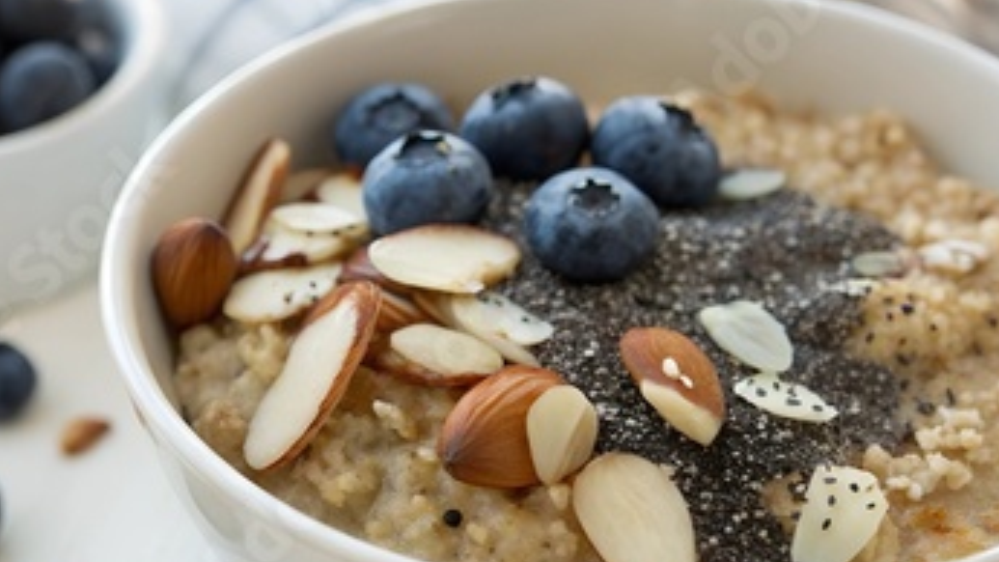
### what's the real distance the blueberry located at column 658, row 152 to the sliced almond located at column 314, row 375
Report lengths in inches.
Around 2.2 inches.

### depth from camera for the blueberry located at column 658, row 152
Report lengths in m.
About 0.327 meters.

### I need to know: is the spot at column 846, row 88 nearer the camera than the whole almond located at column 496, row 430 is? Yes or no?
no

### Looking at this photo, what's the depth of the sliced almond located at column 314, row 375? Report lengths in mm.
That's 303 millimeters.

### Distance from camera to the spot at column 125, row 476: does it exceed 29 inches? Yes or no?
no

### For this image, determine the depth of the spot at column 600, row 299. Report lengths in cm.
I'd estimate 31.1 centimeters.

